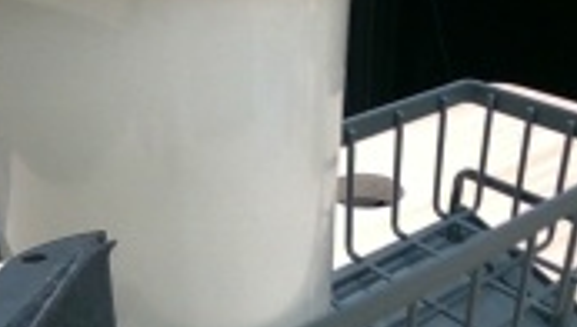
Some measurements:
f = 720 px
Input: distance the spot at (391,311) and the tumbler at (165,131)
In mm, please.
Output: ~78 mm.
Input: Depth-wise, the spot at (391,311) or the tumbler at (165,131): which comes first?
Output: The tumbler at (165,131).
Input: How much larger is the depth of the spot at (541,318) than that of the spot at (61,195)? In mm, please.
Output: ~150 mm.
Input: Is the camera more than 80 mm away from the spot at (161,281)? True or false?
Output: True.
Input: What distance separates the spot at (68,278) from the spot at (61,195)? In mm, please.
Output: ~59 mm.
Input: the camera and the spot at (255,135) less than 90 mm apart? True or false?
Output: False.
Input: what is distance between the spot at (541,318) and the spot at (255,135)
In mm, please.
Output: ~200 mm.
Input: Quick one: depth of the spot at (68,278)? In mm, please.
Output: ~83 mm.
